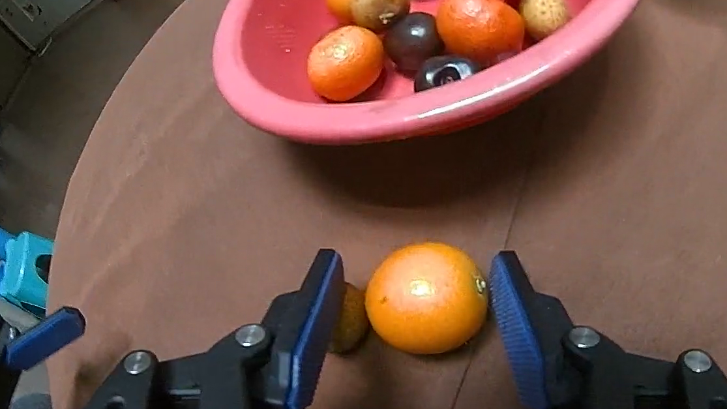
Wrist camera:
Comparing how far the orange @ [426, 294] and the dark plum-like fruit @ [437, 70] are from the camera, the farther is the dark plum-like fruit.
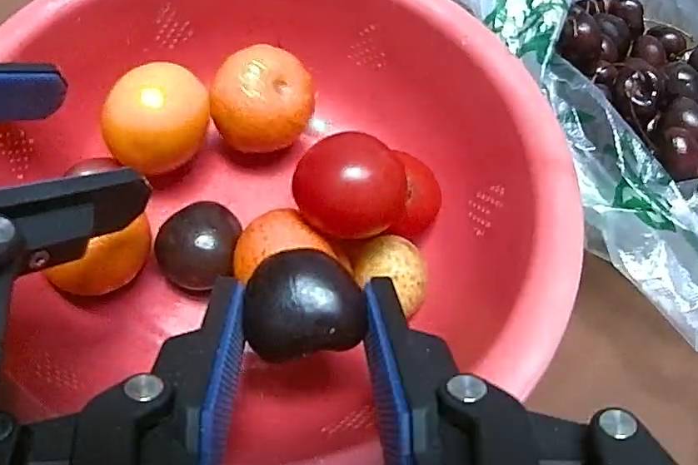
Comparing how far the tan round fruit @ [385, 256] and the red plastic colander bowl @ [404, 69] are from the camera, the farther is the red plastic colander bowl.
